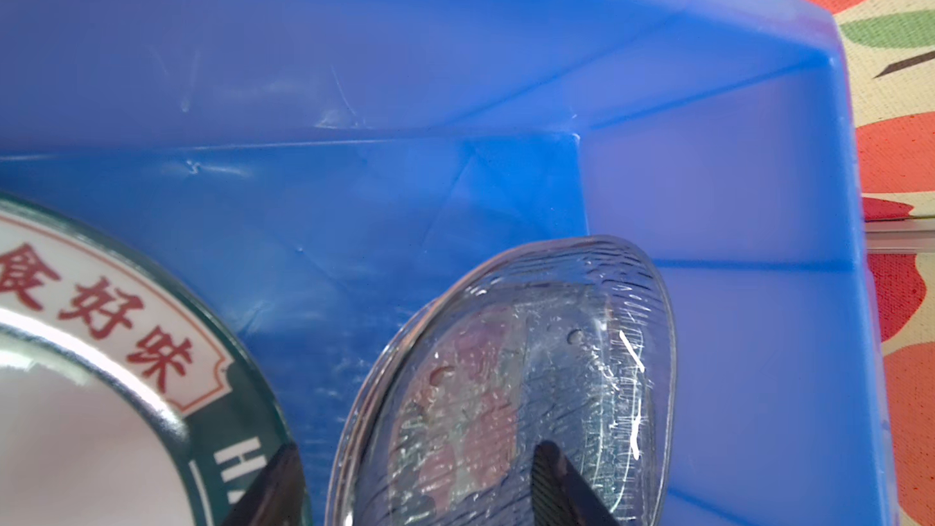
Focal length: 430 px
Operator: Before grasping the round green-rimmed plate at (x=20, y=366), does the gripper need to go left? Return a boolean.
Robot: true
